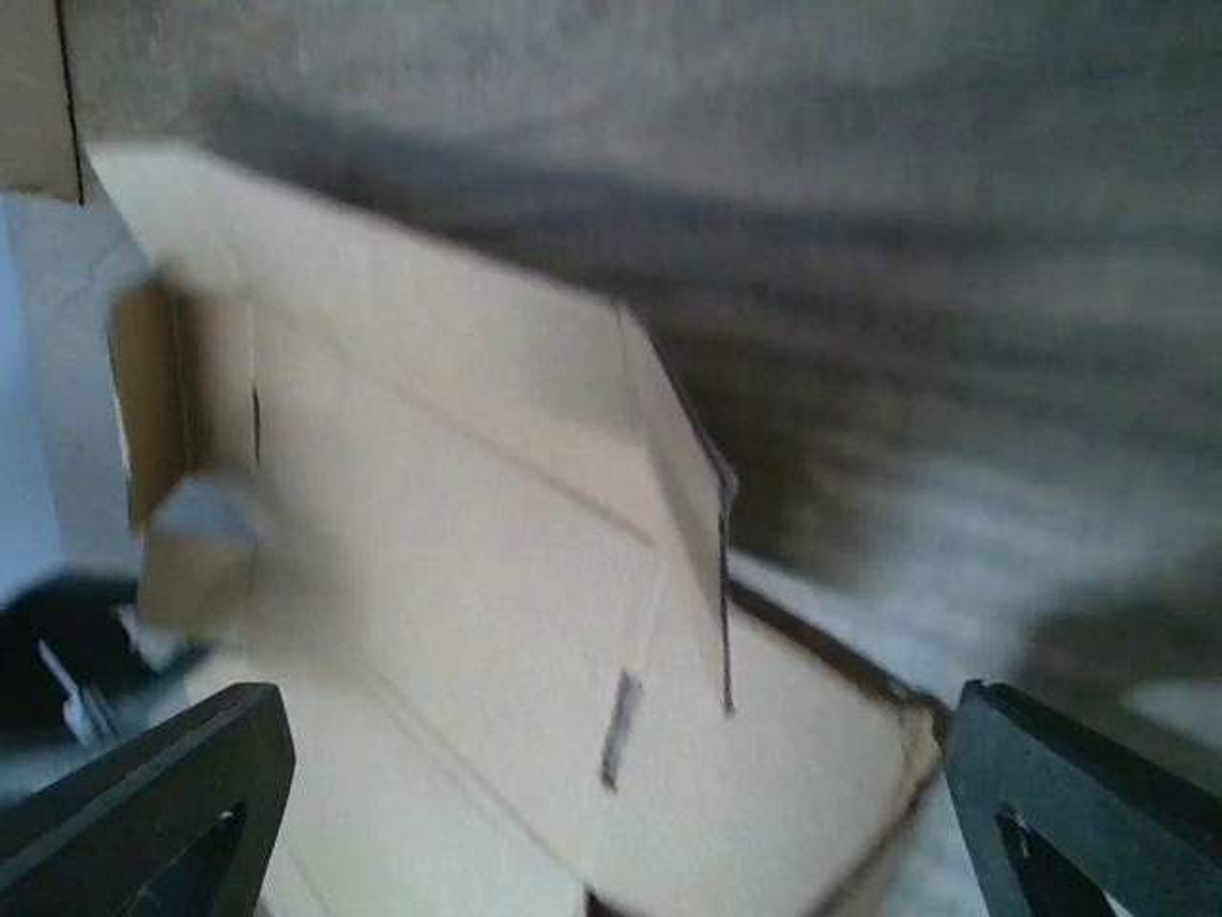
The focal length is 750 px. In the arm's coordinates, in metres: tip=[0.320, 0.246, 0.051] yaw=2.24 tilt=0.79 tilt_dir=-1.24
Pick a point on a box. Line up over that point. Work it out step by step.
Box: at (545, 717)
Going straight down, the gripper lands at: (782, 635)
Error right in the image: about -0.059 m
Error up in the image: about -0.040 m
Image right, in the arm's axes = (cos(yaw), sin(yaw)) = (cos(2.24), sin(2.24)) = (-0.620, 0.784)
Image up, in the arm's axes = (-sin(yaw), cos(yaw)) = (-0.784, -0.620)
Move = error right * image right + error up * image up = -0.059 * (-0.620, 0.784) + (-0.040) * (-0.784, -0.620) = (0.068, -0.021) m
New position = tip + move = (0.320, 0.246) + (0.068, -0.021) = (0.388, 0.225) m
Length of the move = sqrt(0.068^2 + (-0.021)^2) = 0.071 m
Lined up already (within 0.02 m)? 0.071 >= 0.02, so no
